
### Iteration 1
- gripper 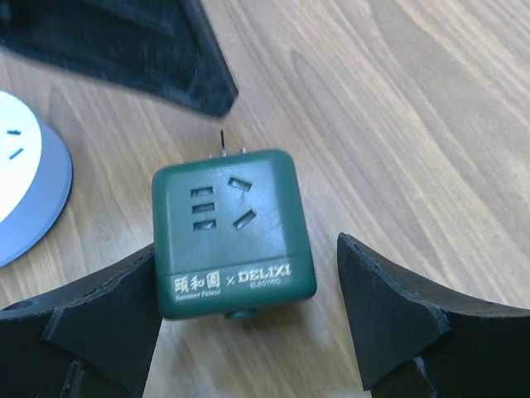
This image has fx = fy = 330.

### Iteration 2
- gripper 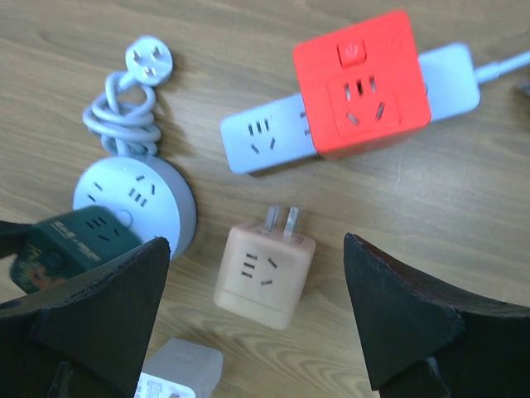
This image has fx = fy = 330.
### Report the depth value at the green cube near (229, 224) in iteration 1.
Roughly 11.6cm from the viewpoint.

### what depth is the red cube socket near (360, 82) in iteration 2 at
About 16.5cm.

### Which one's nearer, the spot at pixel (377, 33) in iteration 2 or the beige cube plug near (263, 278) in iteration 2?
Should be the spot at pixel (377, 33) in iteration 2.

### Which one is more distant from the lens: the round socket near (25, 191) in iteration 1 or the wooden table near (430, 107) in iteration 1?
The wooden table is further away.

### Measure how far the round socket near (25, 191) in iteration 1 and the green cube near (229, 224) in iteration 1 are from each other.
Straight line: 11.1cm.

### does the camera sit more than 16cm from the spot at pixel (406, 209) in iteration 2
yes

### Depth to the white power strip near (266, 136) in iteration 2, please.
Somewhere near 23.8cm.

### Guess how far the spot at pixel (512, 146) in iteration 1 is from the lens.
About 17.9cm from the camera.

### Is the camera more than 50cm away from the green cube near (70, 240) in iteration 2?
no

